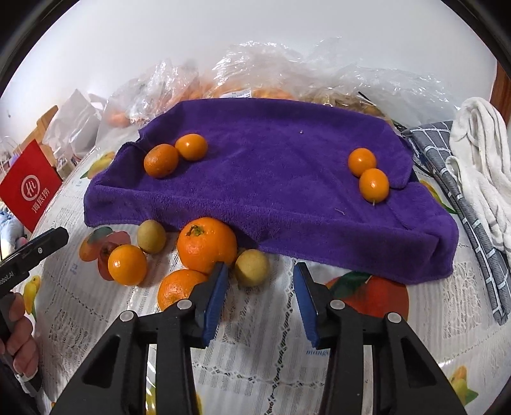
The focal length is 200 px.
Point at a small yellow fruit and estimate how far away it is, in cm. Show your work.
Position in the image: (252, 264)
Endpoints: (235, 276), (267, 258)
Size in pixels = sqrt((267 - 235)**2 + (276 - 258)**2) = 37 px
True size ~ 2.4 cm
Depth = focal length * true size / size in pixels = 200 * 2.4 / 37 = 13.0 cm
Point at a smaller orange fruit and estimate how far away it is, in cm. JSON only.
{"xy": [361, 159], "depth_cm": 17.4}
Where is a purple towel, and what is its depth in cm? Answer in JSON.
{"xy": [274, 175], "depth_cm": 19.3}
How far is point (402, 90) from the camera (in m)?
0.188
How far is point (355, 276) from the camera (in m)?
0.133
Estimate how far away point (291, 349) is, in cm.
10.6
